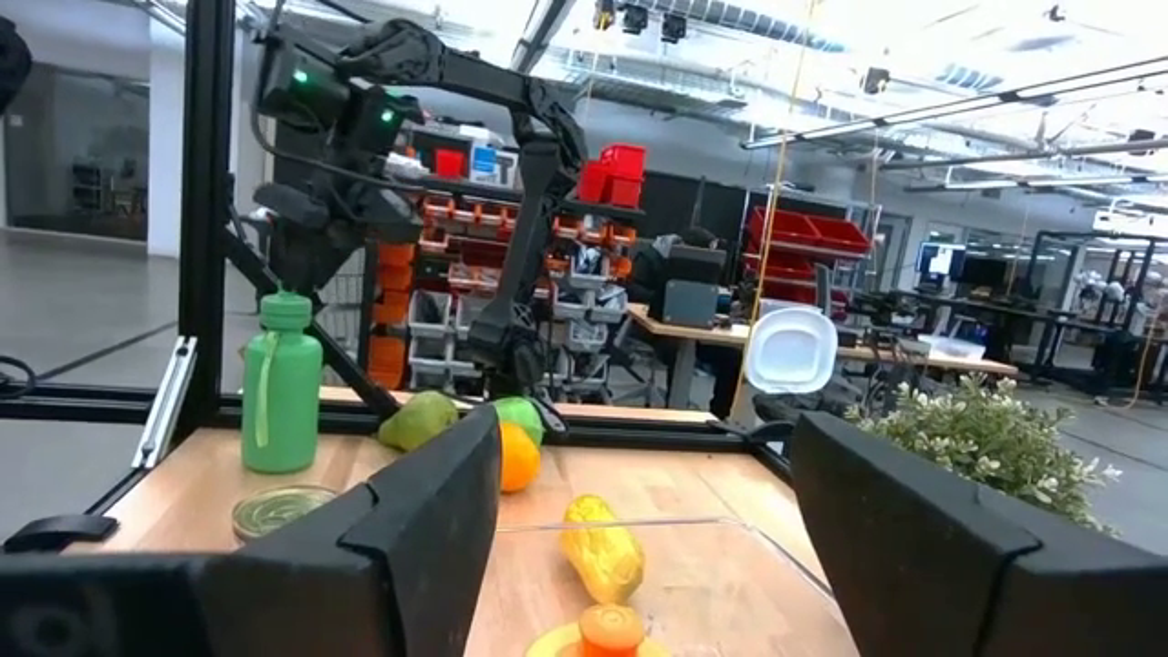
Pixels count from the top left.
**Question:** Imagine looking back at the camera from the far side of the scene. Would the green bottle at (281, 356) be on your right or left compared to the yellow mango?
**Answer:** Right.

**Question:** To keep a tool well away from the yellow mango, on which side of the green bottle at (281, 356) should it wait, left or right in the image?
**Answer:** Left.

